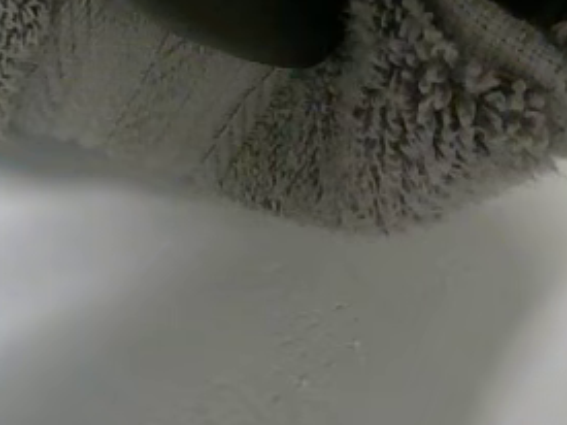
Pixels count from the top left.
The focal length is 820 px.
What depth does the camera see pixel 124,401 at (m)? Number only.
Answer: 0.140
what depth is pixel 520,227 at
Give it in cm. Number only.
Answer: 19.1
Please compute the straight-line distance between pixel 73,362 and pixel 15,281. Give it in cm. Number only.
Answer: 1.8
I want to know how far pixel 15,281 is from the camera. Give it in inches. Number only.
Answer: 5.8
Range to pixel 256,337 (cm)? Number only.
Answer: 15.3
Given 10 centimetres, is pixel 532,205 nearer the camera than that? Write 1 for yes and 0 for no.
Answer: 0
